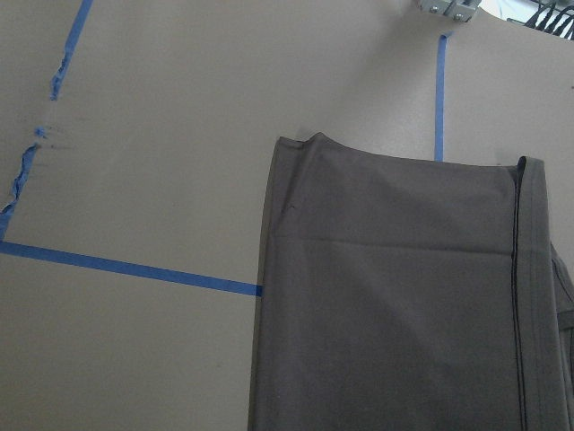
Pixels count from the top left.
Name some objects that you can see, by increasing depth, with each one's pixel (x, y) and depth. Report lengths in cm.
- blue tape: [11, 249], 34.8 cm
- blue tape: [20, 180], 36.6 cm
- dark gray cloth: [399, 294], 40.1 cm
- blue tape: [71, 38], 41.5 cm
- blue tape: [439, 153], 46.0 cm

